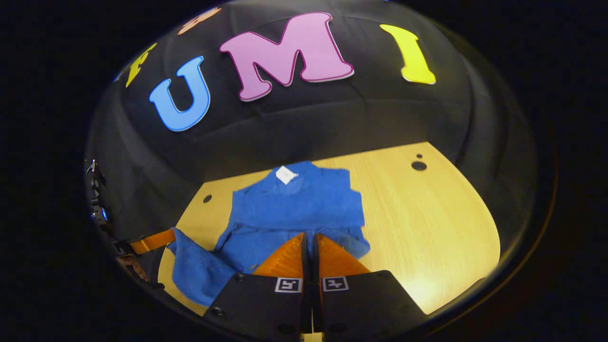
how about pixel <415, 183>, is it farther than 20in from the camera
No
Q: distance between the shirt at <294, 209> and the bench at <427, 223>?
Approximately 13.2in
Answer this for the image: the bench at <427, 223> closer to the camera than pixel <324, 172>?
Yes
